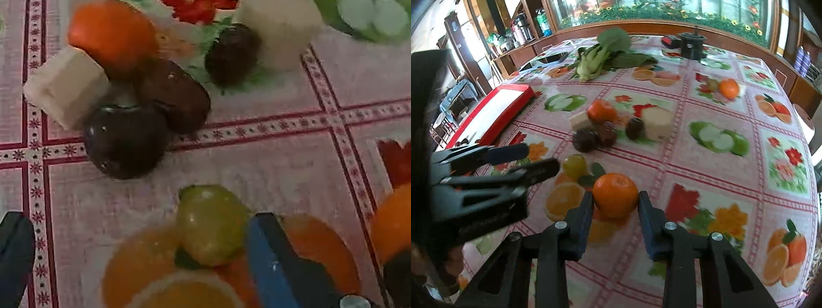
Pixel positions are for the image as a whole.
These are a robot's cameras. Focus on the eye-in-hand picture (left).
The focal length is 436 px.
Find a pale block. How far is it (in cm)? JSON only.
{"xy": [68, 85], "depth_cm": 14.7}
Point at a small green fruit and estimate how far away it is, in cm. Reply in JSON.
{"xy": [211, 225], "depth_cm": 13.4}
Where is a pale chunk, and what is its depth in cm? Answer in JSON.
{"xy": [280, 22], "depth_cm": 16.1}
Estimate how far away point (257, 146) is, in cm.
16.4
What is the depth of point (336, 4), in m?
0.21
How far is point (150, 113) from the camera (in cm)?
14.4
